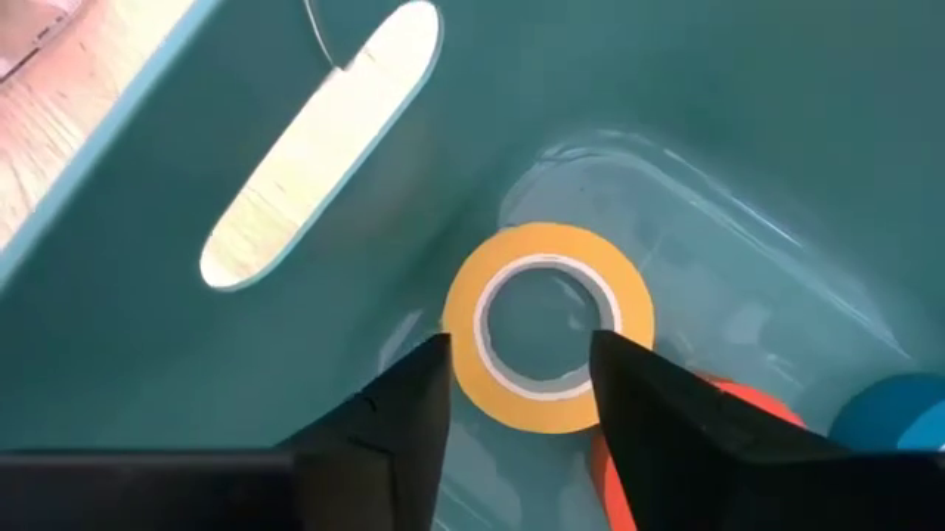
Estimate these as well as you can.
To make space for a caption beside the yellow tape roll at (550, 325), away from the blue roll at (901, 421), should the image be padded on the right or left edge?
left
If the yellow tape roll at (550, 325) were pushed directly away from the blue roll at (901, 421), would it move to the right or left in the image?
left
